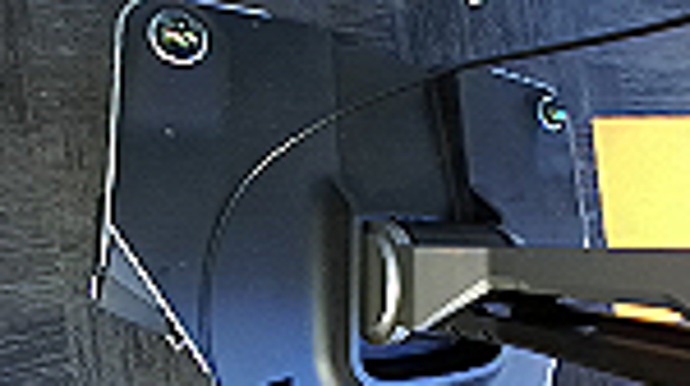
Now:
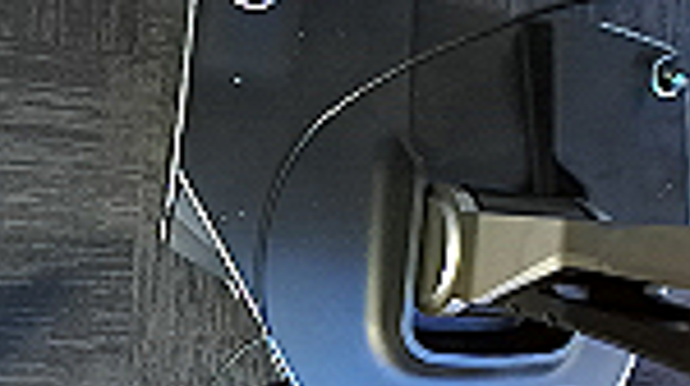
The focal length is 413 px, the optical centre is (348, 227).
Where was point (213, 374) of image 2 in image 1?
out of view
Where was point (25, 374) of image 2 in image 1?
out of view
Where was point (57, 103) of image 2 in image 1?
out of view
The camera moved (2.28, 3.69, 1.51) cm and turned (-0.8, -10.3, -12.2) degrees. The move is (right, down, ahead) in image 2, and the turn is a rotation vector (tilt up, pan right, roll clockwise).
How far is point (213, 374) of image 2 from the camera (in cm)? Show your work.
Match in image 1: out of view, so can't triangulate
Depth ≈ 67.4 cm
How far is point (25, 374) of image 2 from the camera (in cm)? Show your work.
Match in image 1: out of view, so can't triangulate
Depth ≈ 60.7 cm
